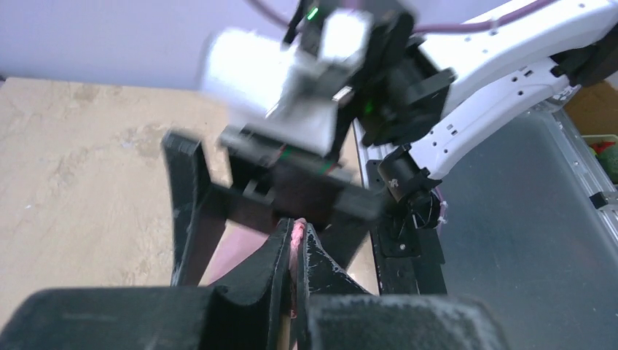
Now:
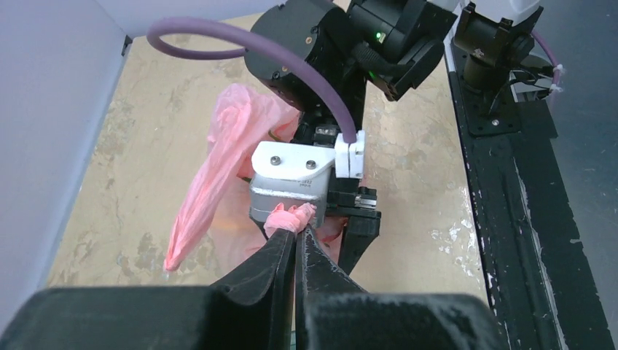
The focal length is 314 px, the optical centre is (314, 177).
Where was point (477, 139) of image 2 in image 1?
[388, 259]
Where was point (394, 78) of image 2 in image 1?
moved
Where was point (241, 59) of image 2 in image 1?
[159, 137]
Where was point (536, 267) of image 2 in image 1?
out of view
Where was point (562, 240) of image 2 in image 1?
out of view
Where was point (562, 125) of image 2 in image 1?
[447, 253]
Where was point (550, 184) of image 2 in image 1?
hidden
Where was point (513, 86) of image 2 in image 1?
[414, 216]
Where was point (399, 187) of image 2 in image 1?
hidden
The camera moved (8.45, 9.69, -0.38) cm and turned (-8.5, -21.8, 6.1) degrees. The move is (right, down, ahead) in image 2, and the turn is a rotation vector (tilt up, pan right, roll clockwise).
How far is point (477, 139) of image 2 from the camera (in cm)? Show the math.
Match in image 1: (388, 259)
Lens distortion: small
Without the rotation = (388, 259) rotated by (8.5, 21.8, -6.1) degrees = (538, 204)
Shift in y = 204 - 139 = 65 px
Pixels from centre = 204 - 177 = 27 px
Depth = (focal length · move down - pixels from centre · move ahead) / shift = (314 · 9.69 - 27 · (-0.38)) / 65 = (3042.66 - (-10.26)) / 65 = 3052.92 / 65 = 47.0 cm
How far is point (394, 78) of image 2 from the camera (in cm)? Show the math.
Match in image 1: it moved, so can't triangulate
Estimated depth ≈ 24.4 cm
